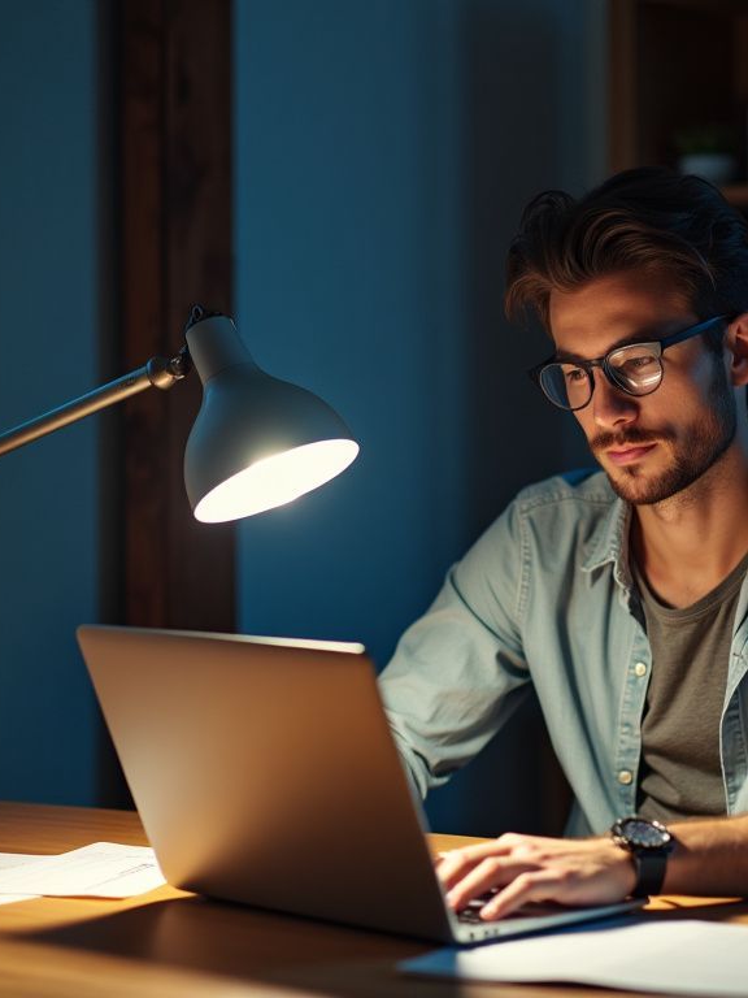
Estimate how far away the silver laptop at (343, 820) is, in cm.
126.2
